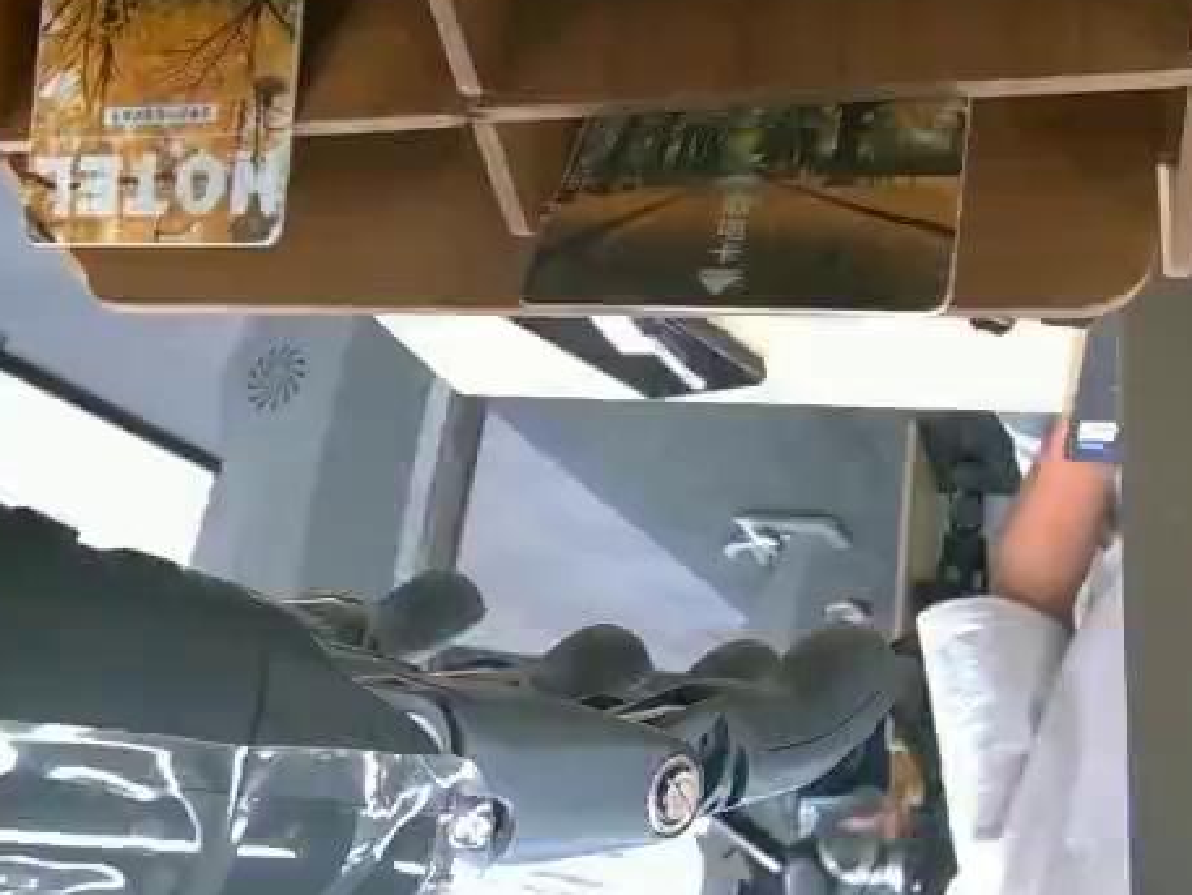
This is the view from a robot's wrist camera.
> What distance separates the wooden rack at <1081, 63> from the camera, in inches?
5.5
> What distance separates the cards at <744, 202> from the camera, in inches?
5.6
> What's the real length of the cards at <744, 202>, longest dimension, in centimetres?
5.3
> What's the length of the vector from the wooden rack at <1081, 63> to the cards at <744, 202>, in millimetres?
45
